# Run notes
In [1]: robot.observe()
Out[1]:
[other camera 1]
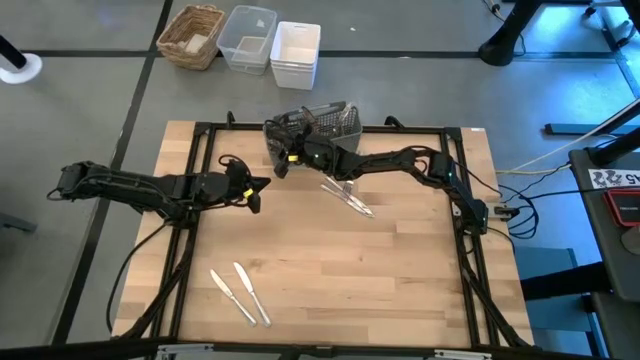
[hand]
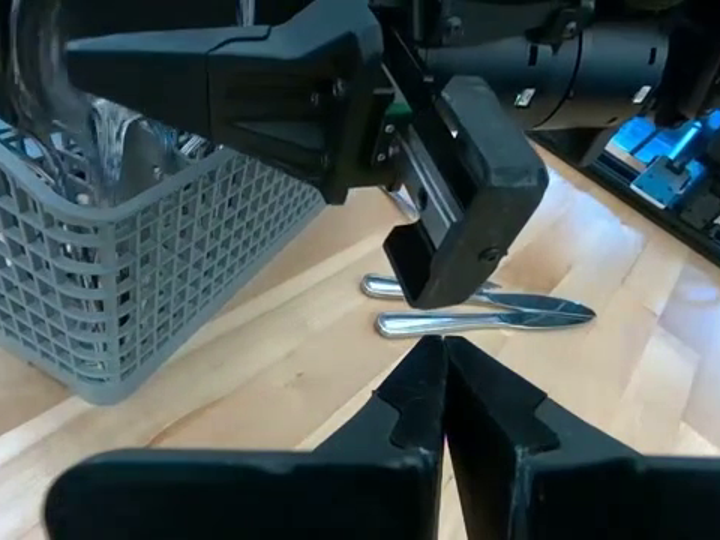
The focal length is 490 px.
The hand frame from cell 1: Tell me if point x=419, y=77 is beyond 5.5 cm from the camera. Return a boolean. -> True
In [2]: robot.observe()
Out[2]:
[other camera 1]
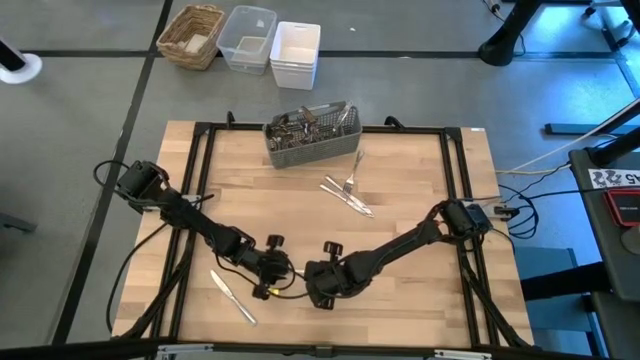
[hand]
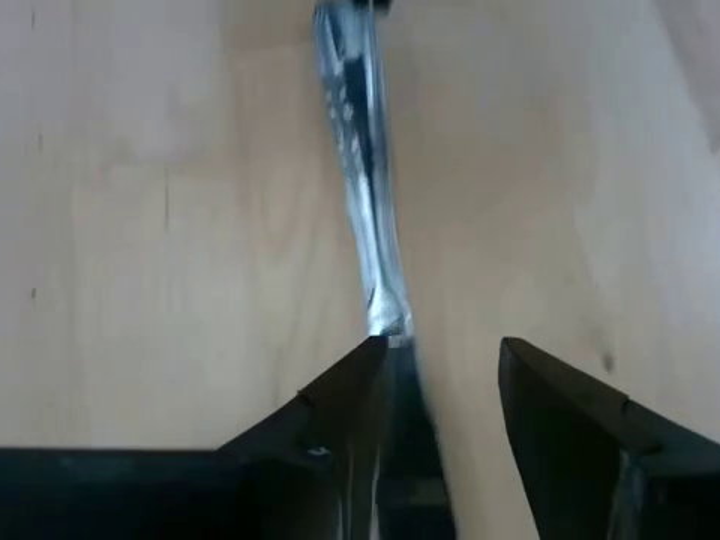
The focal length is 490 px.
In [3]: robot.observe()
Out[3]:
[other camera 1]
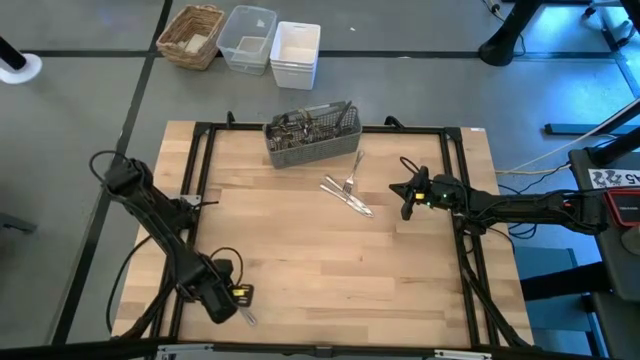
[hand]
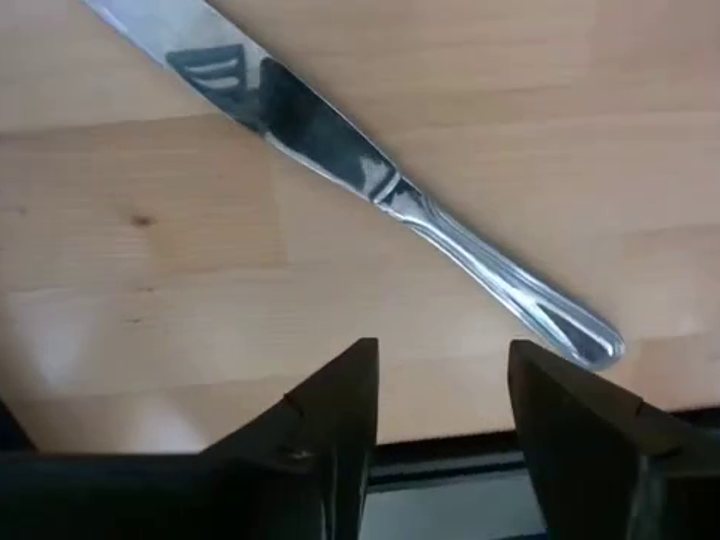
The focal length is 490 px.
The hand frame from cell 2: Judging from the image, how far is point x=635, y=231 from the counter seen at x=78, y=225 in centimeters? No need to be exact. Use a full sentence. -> Measured in 3D, the distance from point x=635, y=231 to the counter seen at x=78, y=225 is 16 cm.
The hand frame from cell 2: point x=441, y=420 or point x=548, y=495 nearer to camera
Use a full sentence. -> Of point x=441, y=420 and point x=548, y=495, nearest the camera position is point x=548, y=495.
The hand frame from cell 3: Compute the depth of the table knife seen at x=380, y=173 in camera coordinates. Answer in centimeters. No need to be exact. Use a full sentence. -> The distance from the camera to the table knife seen at x=380, y=173 is 14 cm.
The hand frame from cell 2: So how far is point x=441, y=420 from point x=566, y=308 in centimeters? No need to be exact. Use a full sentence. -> As the crow flies, point x=441, y=420 to point x=566, y=308 is 4 cm.
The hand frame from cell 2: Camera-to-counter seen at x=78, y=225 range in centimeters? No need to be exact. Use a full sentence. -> The counter seen at x=78, y=225 lies at roughly 14 cm from the camera.
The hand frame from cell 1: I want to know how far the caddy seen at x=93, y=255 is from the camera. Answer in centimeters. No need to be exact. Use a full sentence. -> The caddy seen at x=93, y=255 is at a depth of 18 cm.
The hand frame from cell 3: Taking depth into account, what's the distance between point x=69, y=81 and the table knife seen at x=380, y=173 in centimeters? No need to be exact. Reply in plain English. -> Straight-line distance, point x=69, y=81 to the table knife seen at x=380, y=173: 8 cm.
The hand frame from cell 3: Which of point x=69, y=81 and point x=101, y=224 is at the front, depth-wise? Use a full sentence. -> Between point x=69, y=81 and point x=101, y=224, the one that comes first in depth is point x=69, y=81.
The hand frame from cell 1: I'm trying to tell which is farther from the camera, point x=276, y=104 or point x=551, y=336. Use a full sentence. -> Between point x=276, y=104 and point x=551, y=336, the more distant from the lens is point x=551, y=336.
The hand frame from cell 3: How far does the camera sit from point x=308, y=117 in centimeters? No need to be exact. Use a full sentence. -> From the lens, point x=308, y=117 is about 13 cm away.
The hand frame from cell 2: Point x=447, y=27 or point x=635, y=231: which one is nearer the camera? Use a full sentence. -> Of point x=447, y=27 and point x=635, y=231, the camera is closer to point x=635, y=231.
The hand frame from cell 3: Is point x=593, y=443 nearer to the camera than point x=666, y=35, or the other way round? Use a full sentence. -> Of point x=666, y=35 and point x=593, y=443, the lower depth value goes to point x=593, y=443.
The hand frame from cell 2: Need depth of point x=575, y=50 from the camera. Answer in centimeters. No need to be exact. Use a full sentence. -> From where the picture was taken, point x=575, y=50 is about 15 cm away.
